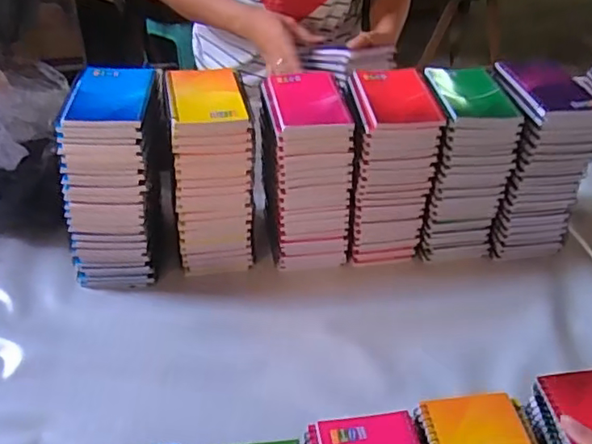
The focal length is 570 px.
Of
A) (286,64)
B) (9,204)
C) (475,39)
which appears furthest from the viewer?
(475,39)

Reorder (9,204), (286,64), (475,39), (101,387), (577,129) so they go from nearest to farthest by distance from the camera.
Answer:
(101,387), (577,129), (9,204), (286,64), (475,39)

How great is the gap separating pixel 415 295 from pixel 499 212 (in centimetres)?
14.9

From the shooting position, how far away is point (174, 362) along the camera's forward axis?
625 mm

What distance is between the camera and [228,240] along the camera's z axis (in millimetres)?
707

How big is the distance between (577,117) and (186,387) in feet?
1.722

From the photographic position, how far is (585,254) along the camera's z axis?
761 millimetres

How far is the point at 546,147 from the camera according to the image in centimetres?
66.7

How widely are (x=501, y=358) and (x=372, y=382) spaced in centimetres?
14.8

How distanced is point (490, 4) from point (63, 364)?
2.390 m

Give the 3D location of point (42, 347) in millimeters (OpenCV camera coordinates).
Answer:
(-277, 137, 628)

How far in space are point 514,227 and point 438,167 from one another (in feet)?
0.469

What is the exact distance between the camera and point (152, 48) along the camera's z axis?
1.930 metres

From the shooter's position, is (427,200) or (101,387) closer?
(101,387)

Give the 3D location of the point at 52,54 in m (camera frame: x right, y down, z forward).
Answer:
(-0.788, -0.541, 1.856)

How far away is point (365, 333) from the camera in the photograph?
0.662 meters

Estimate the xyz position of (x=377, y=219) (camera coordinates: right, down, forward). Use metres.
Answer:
(0.101, -0.002, 0.710)

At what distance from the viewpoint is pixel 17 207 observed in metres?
0.735

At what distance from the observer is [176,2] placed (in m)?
0.962

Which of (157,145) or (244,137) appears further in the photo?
(157,145)

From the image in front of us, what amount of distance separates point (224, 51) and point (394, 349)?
0.648 m

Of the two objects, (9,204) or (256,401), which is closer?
(256,401)

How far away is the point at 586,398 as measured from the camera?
47.4cm
